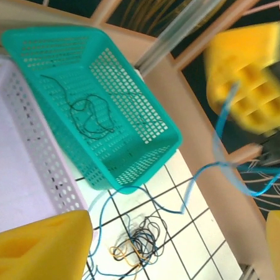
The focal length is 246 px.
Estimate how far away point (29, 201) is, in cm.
40.1
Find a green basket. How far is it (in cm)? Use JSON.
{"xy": [158, 137], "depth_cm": 63.2}
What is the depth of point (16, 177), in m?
0.404
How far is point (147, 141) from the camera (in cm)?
64.3
